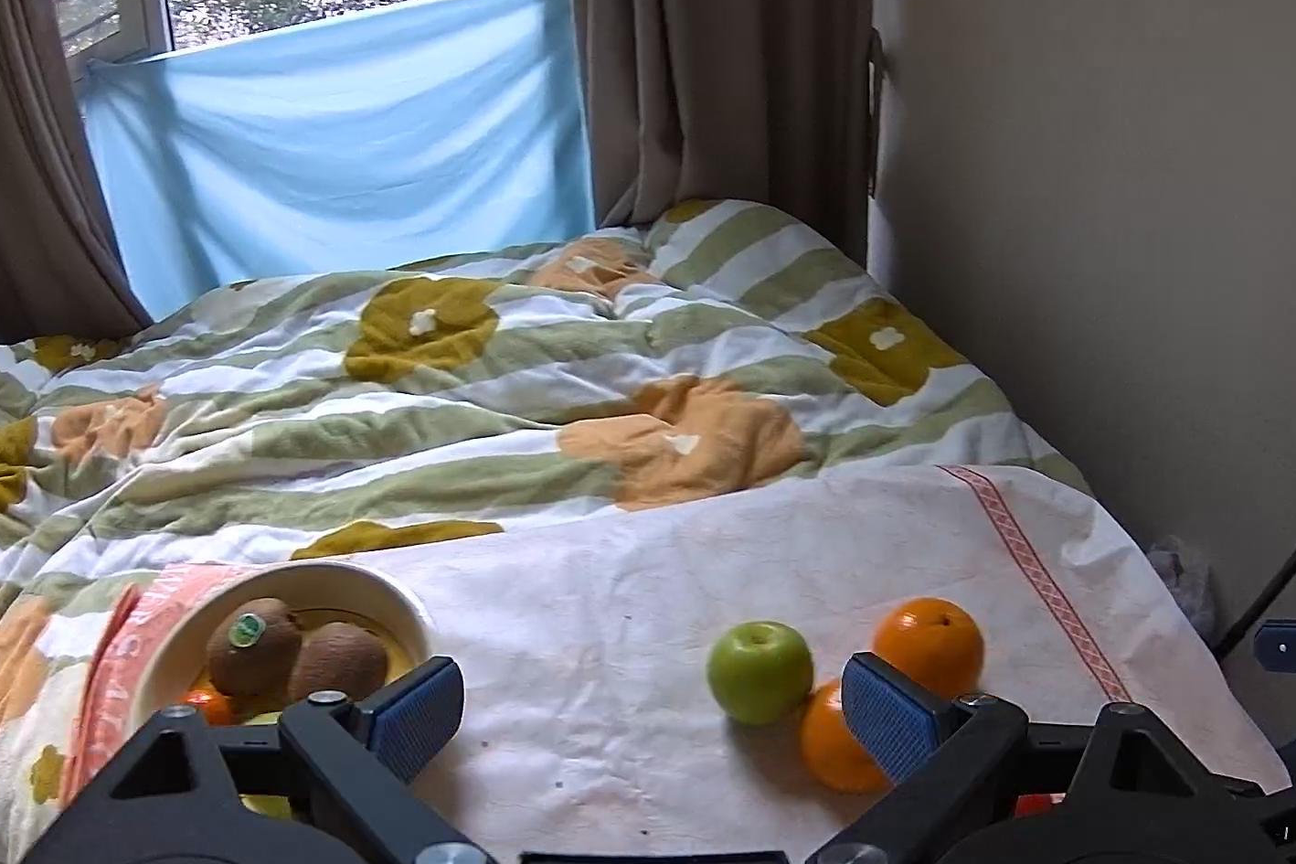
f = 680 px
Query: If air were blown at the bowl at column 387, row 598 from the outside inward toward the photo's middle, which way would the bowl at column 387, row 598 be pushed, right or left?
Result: right
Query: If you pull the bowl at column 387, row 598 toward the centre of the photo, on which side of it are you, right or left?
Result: right
